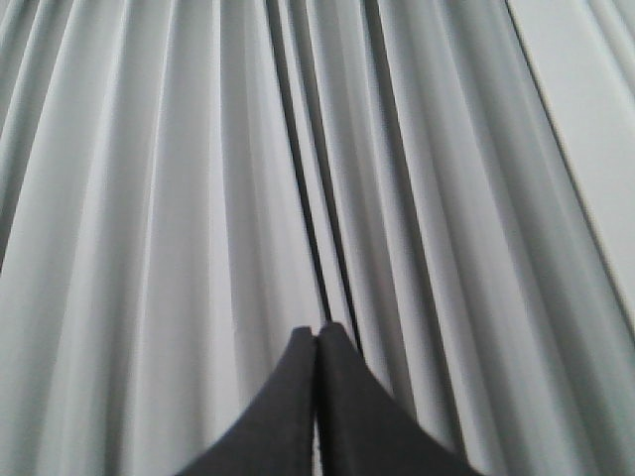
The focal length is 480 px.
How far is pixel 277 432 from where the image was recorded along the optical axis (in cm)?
7.1

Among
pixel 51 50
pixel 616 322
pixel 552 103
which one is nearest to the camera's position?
pixel 616 322

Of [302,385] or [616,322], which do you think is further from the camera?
[616,322]

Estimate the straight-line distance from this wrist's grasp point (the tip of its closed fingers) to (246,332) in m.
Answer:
0.72

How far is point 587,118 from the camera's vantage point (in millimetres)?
752

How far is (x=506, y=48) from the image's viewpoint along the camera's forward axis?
0.89m

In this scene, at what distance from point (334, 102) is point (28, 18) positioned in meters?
0.78

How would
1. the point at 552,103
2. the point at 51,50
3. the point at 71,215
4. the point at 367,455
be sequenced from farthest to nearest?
the point at 51,50 > the point at 71,215 > the point at 552,103 > the point at 367,455

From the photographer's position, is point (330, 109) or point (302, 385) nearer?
point (302, 385)

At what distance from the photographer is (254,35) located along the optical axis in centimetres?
101.1

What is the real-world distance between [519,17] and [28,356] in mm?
1033

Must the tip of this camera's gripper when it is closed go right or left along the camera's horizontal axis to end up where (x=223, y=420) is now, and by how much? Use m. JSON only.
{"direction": "left", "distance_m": 0.150}

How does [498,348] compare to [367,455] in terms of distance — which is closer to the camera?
[367,455]

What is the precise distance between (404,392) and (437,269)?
7.80 inches

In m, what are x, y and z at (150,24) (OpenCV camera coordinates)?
(-0.376, -0.447, 1.077)

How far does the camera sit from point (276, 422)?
74mm

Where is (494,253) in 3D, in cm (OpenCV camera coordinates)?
(27.7, 4.1, 78.0)

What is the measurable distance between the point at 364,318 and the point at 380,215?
0.18m

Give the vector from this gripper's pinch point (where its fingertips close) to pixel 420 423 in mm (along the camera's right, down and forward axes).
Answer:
(145, 258, 605)

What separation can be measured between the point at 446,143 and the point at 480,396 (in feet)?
1.39

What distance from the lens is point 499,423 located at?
2.396 ft

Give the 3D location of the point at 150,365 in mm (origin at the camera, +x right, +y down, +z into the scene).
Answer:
(-289, 233, 826)

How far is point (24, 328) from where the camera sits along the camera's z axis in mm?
863

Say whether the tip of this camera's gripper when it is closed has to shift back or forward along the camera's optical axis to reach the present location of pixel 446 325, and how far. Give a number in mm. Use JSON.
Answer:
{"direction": "forward", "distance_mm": 641}

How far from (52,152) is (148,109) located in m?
0.20

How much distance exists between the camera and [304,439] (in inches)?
2.73

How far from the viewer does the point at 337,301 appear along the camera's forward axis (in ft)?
2.63
